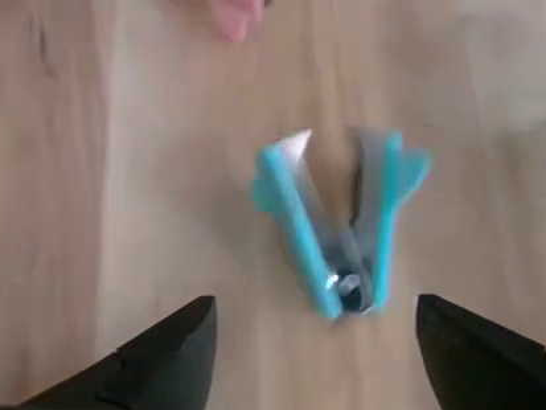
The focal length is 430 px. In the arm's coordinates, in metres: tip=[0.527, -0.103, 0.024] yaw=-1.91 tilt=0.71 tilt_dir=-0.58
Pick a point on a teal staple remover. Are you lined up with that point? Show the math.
Teal staple remover: at (339, 232)
Spot straight below the gripper: (301, 323)
Offset right in the image ≈ 0.011 m
Offset up in the image ≈ 0.027 m
Image right, in the arm's axes = (cos(yaw), sin(yaw)) = (cos(-1.91), sin(-1.91)) = (-0.333, -0.943)
Image up, in the arm's axes = (-sin(yaw), cos(yaw)) = (0.943, -0.333)
Move = offset right × image right + offset up × image up = 0.011 × (-0.333, -0.943) + 0.027 × (0.943, -0.333) = (0.022, -0.019) m
Goal = tip + move = (0.527, -0.103) + (0.022, -0.019) = (0.549, -0.122) m
Distance to move = √(0.022² + (-0.019)²) = 0.029 m
Lined up (within 0.02 m)? 0.029 ≥ 0.02, so no
